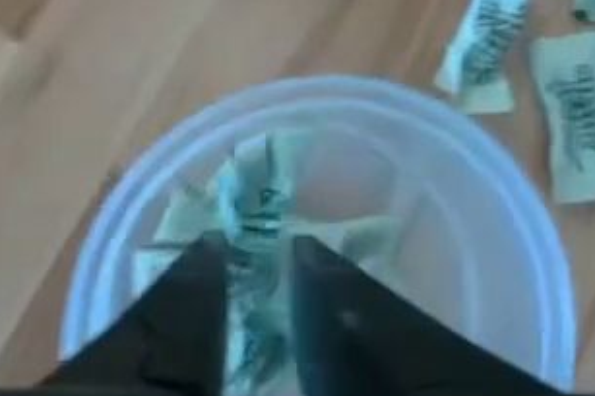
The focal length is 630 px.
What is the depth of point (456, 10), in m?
0.224
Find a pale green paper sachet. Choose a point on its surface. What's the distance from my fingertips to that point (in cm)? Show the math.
Where the fingertips would meet: pixel (266, 269), depth ≈ 11.0 cm
Pale green paper sachet: pixel (572, 59), depth ≈ 22.6 cm
Forward = object depth − fingertip depth = 22.6 − 11.0 = 11.6 cm
Right of the fingertips ≈ 12.2 cm
Down from the fingertips ≈ -5.5 cm
Straight-line distance = √(forward² + right² + down²) = √(11.6² + 12.2² + (-5.5)²) = 17.7 cm
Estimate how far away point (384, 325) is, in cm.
7.3
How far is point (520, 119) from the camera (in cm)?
22.6
